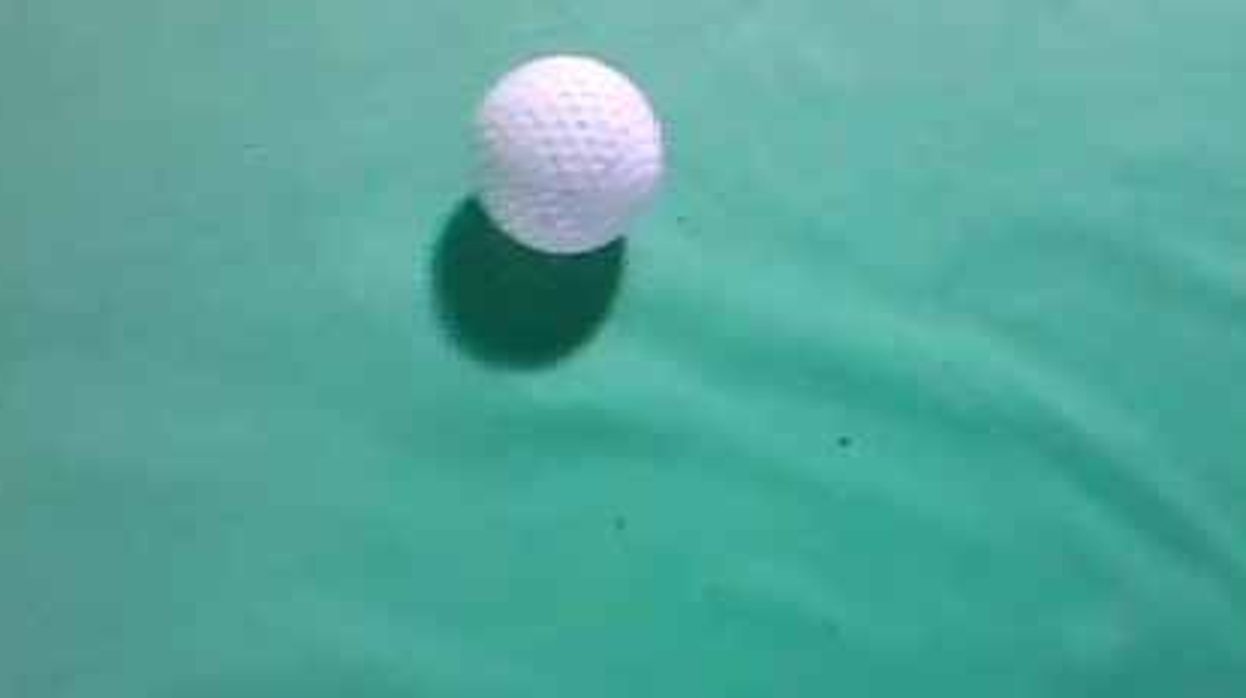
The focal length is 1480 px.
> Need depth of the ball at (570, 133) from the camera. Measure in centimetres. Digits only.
28.5
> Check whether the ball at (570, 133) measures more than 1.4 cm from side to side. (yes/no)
yes
